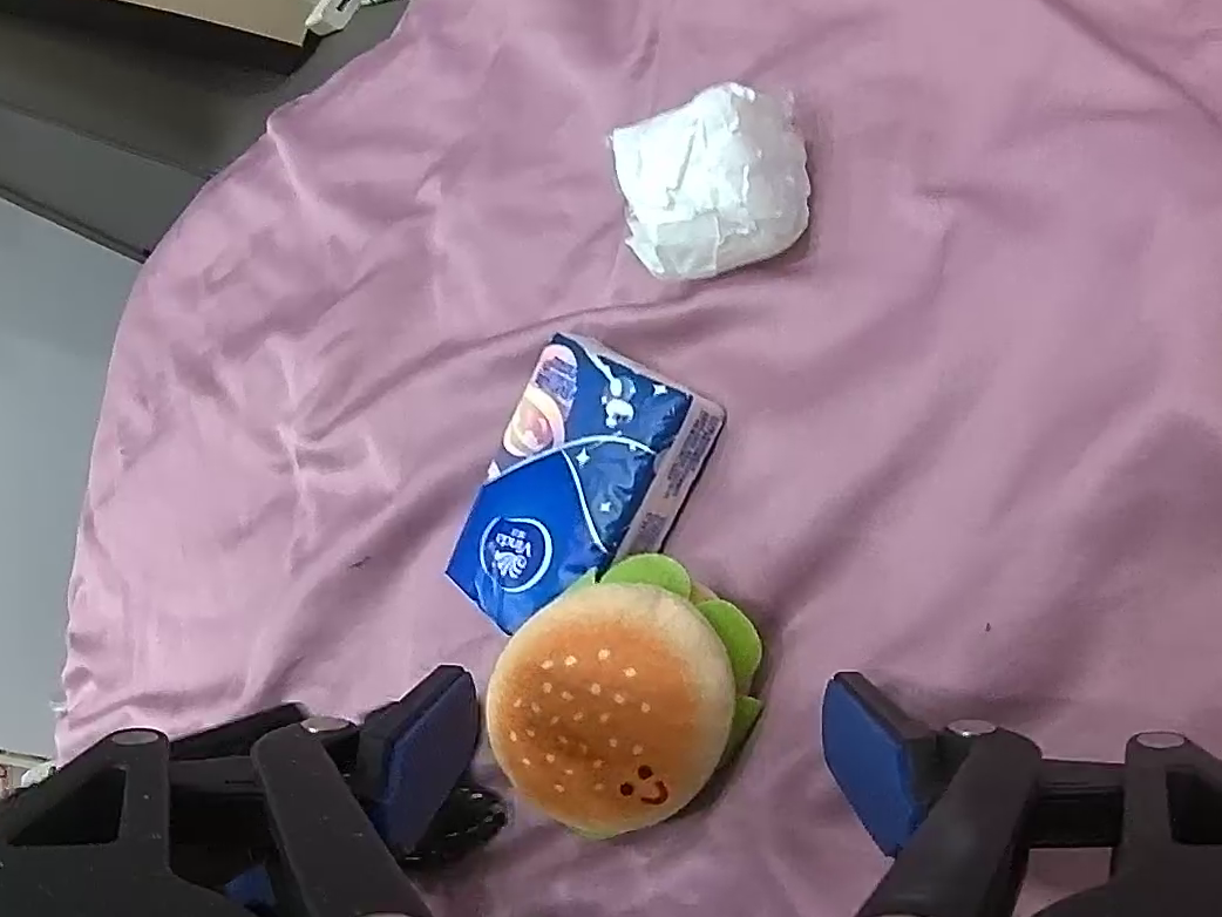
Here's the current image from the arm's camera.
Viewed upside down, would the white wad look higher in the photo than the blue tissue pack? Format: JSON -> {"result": "no"}
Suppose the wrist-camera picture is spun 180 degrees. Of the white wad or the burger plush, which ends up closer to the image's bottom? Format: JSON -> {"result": "the white wad"}
